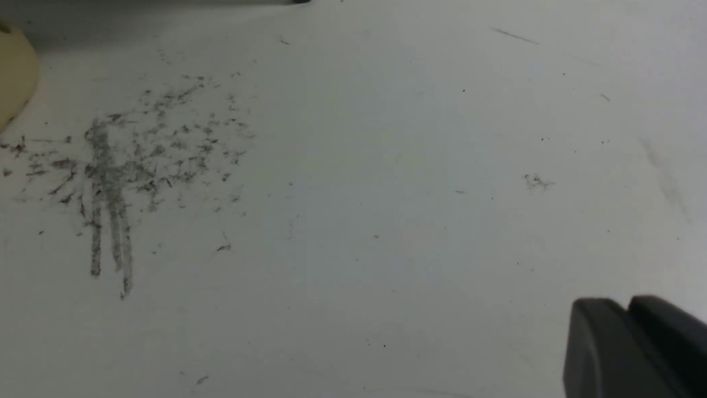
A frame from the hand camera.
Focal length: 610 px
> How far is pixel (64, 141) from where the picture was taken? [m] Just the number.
0.375
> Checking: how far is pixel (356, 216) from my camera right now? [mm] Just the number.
313
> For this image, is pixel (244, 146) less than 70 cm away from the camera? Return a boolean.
True
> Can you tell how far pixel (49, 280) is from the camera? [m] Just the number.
0.295
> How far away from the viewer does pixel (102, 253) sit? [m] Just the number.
0.306
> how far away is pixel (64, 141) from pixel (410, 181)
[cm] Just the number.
21.2
